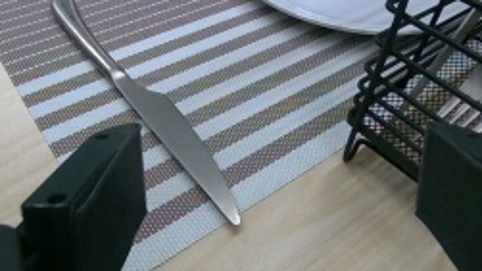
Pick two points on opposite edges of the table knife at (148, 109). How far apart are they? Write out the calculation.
True size ≈ 1.8 cm
Opposite edges: (140, 117), (163, 97)
Size in the image = √((163 - 140)² + (117 - 97)²) = 30 px
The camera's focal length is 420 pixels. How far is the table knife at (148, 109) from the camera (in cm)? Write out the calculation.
Depth = focal length × true size / size in the image = 420 × 1.8 / 30 = 25.2 cm
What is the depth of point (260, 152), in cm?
22.8
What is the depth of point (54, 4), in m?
0.303
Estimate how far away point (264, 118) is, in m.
0.246
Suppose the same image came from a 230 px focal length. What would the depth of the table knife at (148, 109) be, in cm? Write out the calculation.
Depth = focal length × true size / size in the image = 230 × 1.8 / 30 = 13.8 cm
